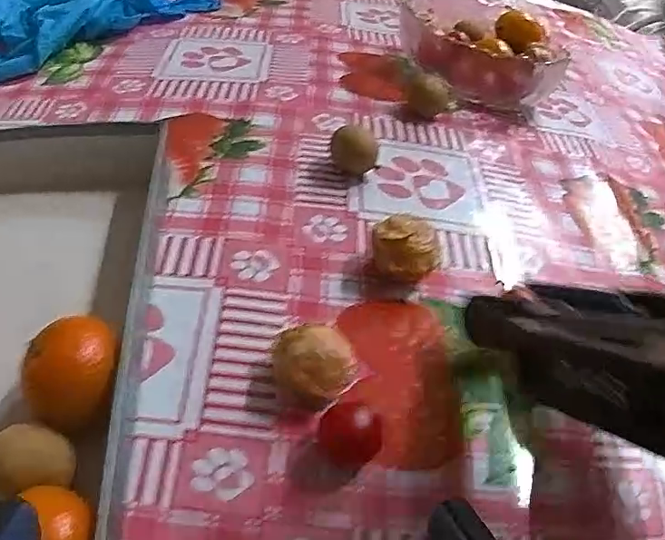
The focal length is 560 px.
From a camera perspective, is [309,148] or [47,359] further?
[309,148]

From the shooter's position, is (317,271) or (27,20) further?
(27,20)

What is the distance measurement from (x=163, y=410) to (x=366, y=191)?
15.2cm

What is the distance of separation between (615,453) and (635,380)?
11.7 centimetres

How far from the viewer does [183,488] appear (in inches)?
6.51

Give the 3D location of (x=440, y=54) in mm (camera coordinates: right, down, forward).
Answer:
(74, -142, 347)

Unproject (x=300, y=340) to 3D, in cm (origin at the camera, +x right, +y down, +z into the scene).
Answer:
(-1.0, 2.3, 18.5)

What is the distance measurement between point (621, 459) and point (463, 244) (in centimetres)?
12.2

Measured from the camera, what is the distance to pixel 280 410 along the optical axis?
0.191 m

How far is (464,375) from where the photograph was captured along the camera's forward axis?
21.2 centimetres

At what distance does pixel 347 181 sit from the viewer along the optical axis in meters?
0.286

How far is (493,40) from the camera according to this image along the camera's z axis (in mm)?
366

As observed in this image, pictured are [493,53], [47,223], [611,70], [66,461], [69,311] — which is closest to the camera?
[66,461]

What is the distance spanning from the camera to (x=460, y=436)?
0.194 metres

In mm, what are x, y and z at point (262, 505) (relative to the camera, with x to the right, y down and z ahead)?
(-21, 75, 166)

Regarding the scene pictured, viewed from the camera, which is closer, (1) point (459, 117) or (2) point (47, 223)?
(2) point (47, 223)

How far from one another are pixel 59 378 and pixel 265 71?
10.70 inches

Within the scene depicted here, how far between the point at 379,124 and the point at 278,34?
14.3cm

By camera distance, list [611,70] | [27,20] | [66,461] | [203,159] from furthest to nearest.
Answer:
[611,70]
[27,20]
[203,159]
[66,461]

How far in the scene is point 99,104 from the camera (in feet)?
1.037

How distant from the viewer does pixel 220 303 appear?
0.220m

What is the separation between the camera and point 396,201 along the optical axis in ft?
0.918

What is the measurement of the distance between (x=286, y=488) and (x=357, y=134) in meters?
0.177
